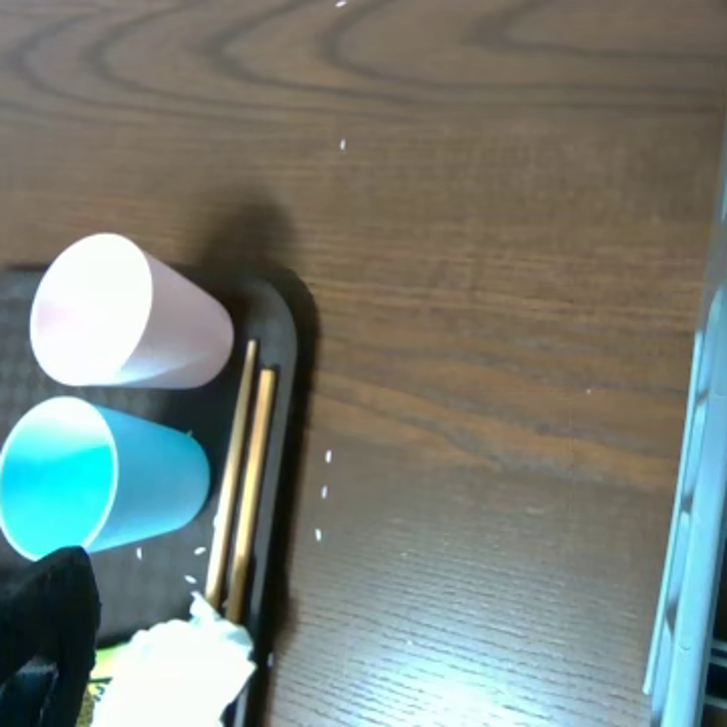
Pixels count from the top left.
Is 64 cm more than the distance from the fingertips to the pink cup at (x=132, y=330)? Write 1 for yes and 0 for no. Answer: 1
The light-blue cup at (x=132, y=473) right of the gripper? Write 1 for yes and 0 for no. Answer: 0
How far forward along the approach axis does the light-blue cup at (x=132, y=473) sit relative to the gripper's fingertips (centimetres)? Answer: 18.8 cm
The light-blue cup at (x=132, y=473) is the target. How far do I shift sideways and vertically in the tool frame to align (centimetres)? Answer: 14.7 cm left / 10.7 cm down
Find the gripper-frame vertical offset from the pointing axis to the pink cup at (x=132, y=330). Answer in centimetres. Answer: 4.8 cm down
